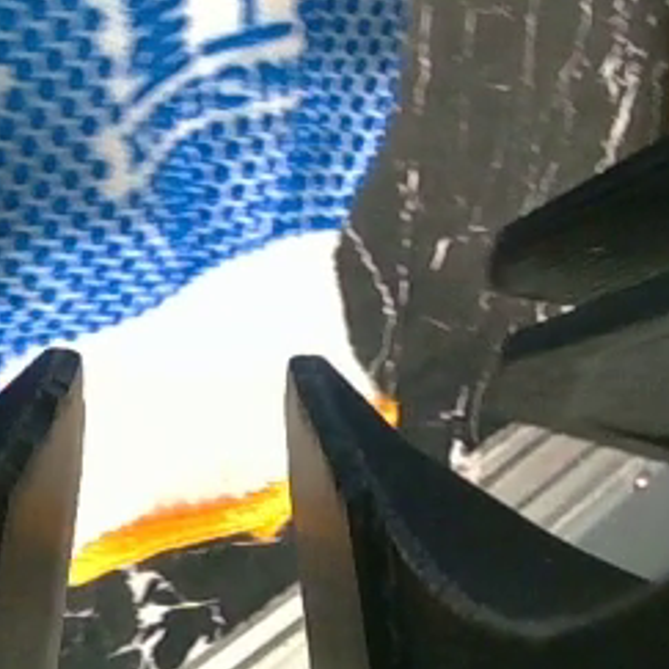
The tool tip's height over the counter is 4.6 cm.
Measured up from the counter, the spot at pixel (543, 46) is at 0.0 cm.
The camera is 13.8 cm above the counter.
